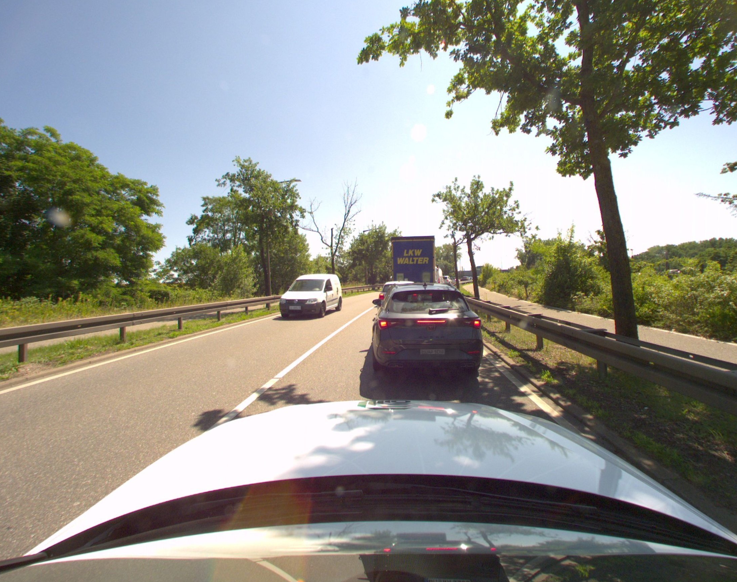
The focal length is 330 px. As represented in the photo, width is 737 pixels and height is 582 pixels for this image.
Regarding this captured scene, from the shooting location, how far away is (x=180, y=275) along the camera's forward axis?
32692mm

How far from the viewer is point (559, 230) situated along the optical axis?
44.7 feet

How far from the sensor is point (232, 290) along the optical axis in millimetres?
26178

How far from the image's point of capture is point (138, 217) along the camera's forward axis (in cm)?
2448

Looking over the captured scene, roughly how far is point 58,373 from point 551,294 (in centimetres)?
1522

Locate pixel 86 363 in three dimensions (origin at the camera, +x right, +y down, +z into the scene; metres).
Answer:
(-5.15, 1.29, 6.22)

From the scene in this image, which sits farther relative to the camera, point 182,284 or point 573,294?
point 182,284

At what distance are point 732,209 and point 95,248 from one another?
3094 centimetres

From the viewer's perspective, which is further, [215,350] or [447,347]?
[215,350]

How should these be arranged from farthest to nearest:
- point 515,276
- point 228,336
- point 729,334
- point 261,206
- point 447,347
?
point 515,276 → point 261,206 → point 228,336 → point 729,334 → point 447,347

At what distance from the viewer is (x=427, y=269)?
1923cm

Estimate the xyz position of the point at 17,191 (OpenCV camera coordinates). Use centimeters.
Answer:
(-2110, -600, 2019)

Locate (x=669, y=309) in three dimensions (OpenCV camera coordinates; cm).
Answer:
(765, 46, 802)

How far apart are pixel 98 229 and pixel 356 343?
19558 millimetres

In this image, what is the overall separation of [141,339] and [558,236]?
1462 centimetres

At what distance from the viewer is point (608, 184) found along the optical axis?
4.72 meters

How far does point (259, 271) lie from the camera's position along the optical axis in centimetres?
3077

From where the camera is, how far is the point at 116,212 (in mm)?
21027

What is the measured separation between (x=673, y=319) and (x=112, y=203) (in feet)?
88.9

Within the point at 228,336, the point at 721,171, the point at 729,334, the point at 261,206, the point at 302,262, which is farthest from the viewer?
the point at 302,262

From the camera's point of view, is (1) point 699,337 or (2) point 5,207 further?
(2) point 5,207

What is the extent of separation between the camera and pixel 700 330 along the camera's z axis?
6680mm

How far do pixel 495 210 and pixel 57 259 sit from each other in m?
23.9
